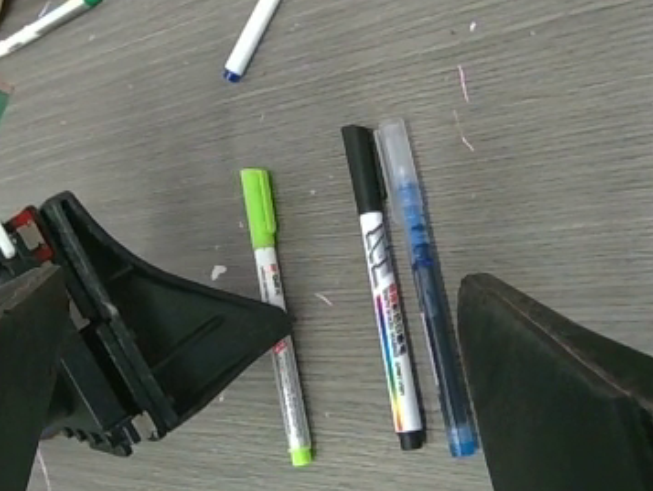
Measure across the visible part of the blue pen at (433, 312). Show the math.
Physical span ≈ 14.1 cm
Endpoints: (388, 121), (467, 454)
Apparent span = √((467 − 388)² + (454 − 121)²) = 342 px
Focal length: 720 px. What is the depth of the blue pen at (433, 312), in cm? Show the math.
Depth = focal length × physical span / apparent span = 720 × 14.1 / 342 = 29.7 cm
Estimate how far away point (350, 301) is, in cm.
32.4
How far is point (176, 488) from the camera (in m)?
0.368
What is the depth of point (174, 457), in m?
0.371
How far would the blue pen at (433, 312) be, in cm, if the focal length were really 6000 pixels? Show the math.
Depth = focal length × physical span / apparent span = 6000 × 14.1 / 342 = 247.4 cm
